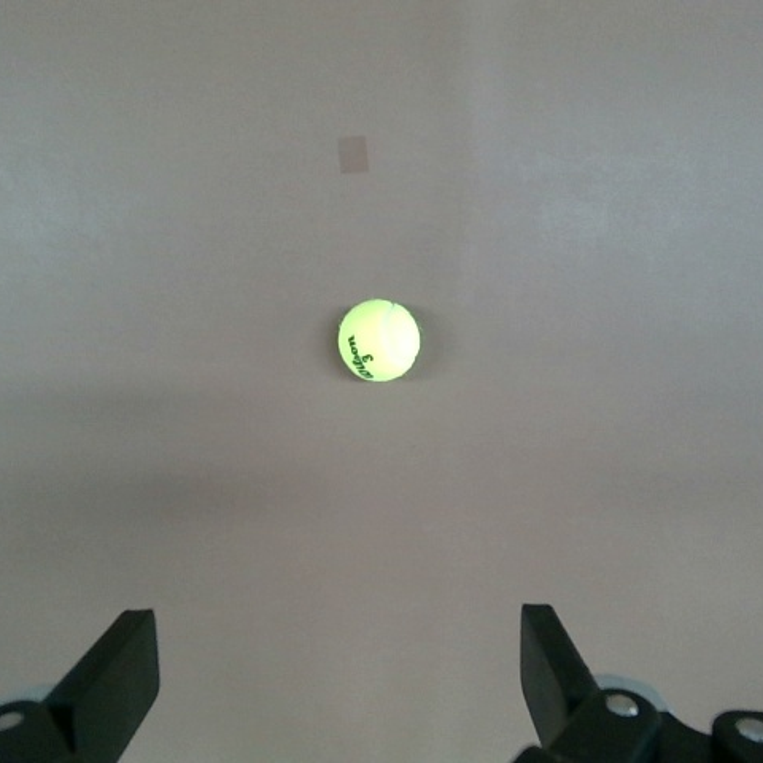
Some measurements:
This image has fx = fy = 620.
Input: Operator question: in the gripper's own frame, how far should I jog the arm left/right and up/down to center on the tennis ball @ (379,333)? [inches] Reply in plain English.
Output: Aligning the claw with the tennis ball @ (379,333) in the gripper's own frame takes 0.3 inches to the right and 3.0 inches up.
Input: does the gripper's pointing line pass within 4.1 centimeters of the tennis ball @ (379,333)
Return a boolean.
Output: false
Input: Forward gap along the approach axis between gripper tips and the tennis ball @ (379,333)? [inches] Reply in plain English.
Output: Measured along the approach axis, the fingertips are short of the tennis ball @ (379,333) by 13.9 inches.
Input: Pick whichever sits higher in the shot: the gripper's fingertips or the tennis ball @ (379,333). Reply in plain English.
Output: In the shot, the tennis ball @ (379,333) appears higher than the gripper's fingertips.
